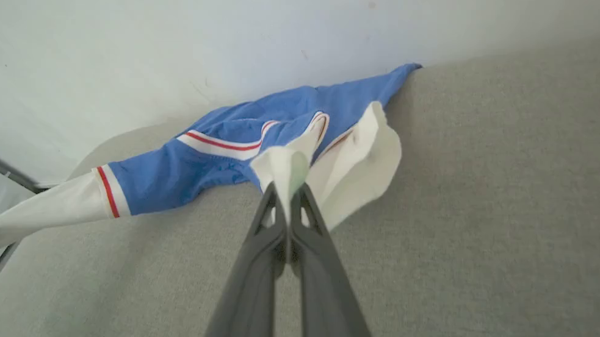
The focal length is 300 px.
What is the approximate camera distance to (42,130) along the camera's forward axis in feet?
3.12

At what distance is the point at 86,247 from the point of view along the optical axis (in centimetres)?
37.8

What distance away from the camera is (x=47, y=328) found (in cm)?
32.8

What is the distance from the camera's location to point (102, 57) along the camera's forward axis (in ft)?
2.01

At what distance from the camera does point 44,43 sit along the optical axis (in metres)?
0.61

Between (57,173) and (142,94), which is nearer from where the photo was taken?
(142,94)

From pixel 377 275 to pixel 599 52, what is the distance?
0.28 meters

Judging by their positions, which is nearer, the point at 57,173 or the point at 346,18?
the point at 346,18

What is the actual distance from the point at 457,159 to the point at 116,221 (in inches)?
15.63

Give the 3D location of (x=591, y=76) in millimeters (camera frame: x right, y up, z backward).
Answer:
(240, 76, -243)

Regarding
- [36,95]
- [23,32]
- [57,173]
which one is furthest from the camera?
[57,173]

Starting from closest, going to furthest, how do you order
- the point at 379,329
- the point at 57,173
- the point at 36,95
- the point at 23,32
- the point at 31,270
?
1. the point at 379,329
2. the point at 31,270
3. the point at 23,32
4. the point at 36,95
5. the point at 57,173

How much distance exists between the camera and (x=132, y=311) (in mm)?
284

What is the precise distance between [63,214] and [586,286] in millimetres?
392

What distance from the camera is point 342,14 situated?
0.42 metres

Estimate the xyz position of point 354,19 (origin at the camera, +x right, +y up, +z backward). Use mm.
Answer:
(77, 216, -426)

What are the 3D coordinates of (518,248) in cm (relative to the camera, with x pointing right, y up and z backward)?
(13.2, -4.9, -18.8)

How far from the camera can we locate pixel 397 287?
20.2 cm

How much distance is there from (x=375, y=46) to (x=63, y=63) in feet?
2.30

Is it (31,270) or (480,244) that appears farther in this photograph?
(31,270)

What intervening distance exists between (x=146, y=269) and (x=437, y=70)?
1.220 feet

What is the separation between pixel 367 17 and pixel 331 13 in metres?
0.05

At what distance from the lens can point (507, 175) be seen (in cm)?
21.8
